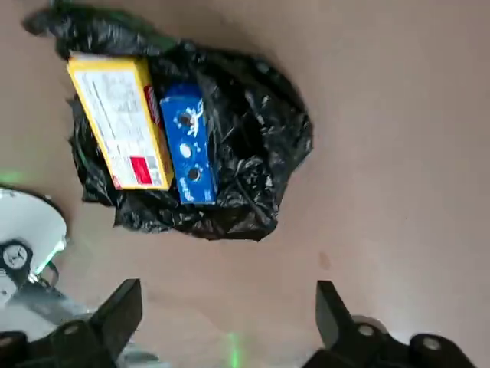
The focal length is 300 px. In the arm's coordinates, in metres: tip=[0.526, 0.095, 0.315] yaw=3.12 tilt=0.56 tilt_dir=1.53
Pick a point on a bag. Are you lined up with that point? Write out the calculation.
Bag: pixel (253, 138)
Where the gripper would land: (244, 103)
Error right in the picture ≈ 0.009 m
Error up in the picture ≈ -0.041 m
Picture right, in the arm's axes = (cos(yaw), sin(yaw)) = (cos(3.12), sin(3.12)) = (-1.000, 0.022)
Picture up, in the arm's axes = (-sin(yaw), cos(yaw)) = (-0.022, -1.000)
Move = error right × picture right + error up × picture up = 0.009 × (-1.000, 0.022) + (-0.041) × (-0.022, -1.000) = (-0.008, 0.041) m
Target = tip + move = (0.526, 0.095) + (-0.008, 0.041) = (0.518, 0.136) m
Distance to move = √((-0.008)² + 0.041²) = 0.042 m
Lined up (within 0.02 m)? 0.042 ≥ 0.02, so no
